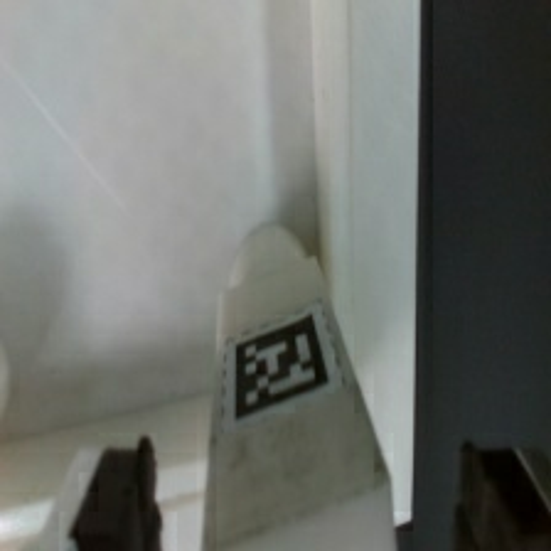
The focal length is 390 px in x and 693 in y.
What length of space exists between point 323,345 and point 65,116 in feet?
0.33

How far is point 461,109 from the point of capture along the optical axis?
0.485ft

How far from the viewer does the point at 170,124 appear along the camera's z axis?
0.444 ft

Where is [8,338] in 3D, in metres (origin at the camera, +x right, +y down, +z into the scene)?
(-0.099, 0.014, 0.142)

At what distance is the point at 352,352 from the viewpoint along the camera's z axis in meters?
0.13

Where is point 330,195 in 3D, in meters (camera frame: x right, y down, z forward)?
(0.016, -0.013, 0.120)

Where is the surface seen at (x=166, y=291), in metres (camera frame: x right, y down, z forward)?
(-0.043, 0.004, 0.146)

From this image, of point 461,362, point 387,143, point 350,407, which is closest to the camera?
point 350,407

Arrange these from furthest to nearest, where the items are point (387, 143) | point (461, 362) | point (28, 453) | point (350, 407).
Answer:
point (461, 362) → point (28, 453) → point (387, 143) → point (350, 407)

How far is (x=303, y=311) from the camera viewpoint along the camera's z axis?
0.10 m

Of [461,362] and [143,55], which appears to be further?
[461,362]

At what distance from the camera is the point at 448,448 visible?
0.17 meters

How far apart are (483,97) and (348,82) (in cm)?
6.7

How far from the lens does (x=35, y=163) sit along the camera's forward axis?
0.436 feet

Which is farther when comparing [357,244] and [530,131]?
[530,131]

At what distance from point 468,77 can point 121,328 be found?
0.14 meters

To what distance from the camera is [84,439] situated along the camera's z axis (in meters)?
0.15

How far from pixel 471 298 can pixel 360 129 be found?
0.258 feet

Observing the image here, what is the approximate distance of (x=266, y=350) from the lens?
0.10 m

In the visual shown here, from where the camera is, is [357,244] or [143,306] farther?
[143,306]

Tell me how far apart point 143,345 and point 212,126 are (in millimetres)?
54

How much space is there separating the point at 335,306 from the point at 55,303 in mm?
101

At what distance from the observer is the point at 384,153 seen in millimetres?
119
